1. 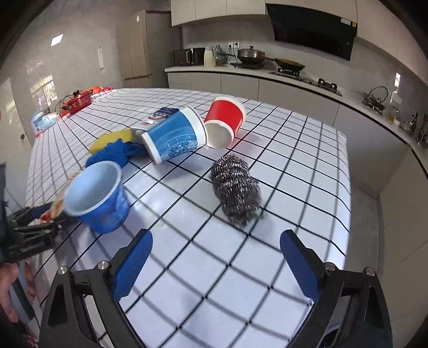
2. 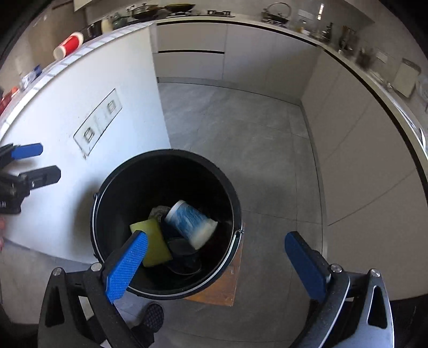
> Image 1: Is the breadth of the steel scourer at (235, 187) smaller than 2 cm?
no
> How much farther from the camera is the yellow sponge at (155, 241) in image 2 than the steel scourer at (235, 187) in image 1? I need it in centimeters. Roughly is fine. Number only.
15
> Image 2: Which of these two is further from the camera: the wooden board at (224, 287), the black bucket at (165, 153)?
wooden board
